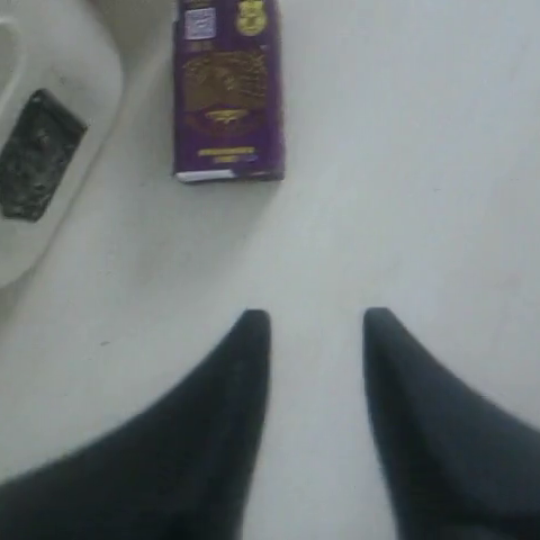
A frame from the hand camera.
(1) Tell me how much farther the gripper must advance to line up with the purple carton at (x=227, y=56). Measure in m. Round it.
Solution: 0.17 meters.
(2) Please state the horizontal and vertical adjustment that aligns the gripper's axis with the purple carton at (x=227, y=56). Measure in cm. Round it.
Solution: Left by 4 centimeters / up by 6 centimeters.
